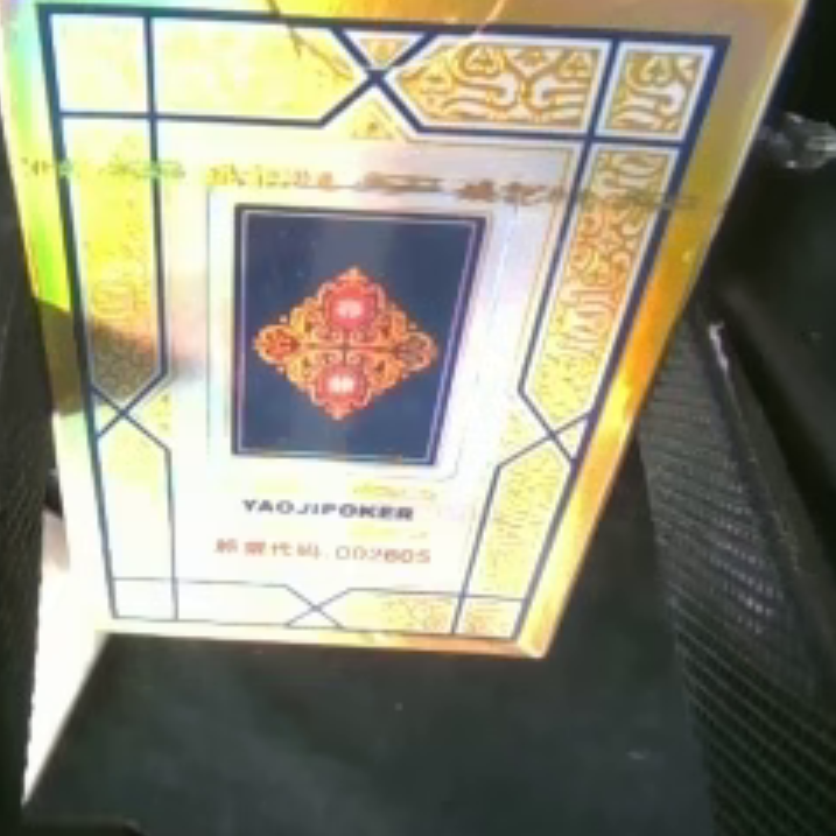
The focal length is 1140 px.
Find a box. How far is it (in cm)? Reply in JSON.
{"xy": [369, 208], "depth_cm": 10.9}
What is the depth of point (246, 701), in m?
0.22
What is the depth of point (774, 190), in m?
0.14
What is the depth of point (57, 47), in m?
0.10
